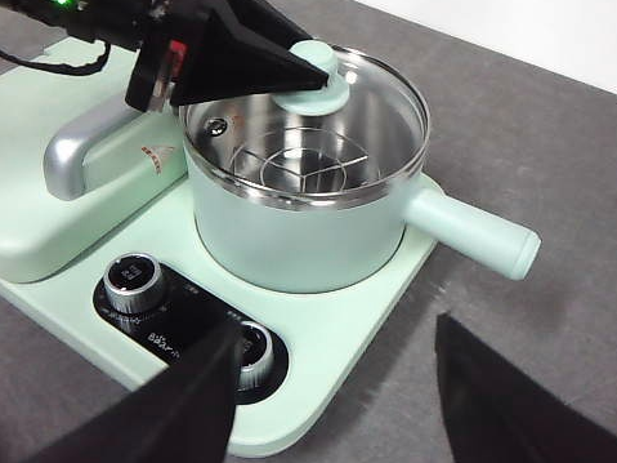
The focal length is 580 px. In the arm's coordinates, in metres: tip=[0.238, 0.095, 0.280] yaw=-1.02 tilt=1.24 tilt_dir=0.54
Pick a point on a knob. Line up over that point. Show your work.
Knob: at (134, 276)
Spot straight below the gripper: below the picture
Error right in the picture ~ -0.114 m
Error up in the picture ~ 0.159 m
Picture right, in the arm's axes = (cos(yaw), sin(yaw)) = (cos(-1.02), sin(-1.02)) = (0.523, -0.852)
Picture up, in the arm's axes = (-sin(yaw), cos(yaw)) = (0.852, 0.523)
Move = error right * picture right + error up * picture up = -0.114 * (0.523, -0.852) + 0.159 * (0.852, 0.523) = (0.076, 0.180) m
Goal = tip + move = (0.238, 0.095) + (0.076, 0.180) = (0.314, 0.275) m
Distance to move = sqrt(0.076**2 + 0.180**2) = 0.195 m
Lined up before the move (within 0.02 m)? 0.195 >= 0.02, so no
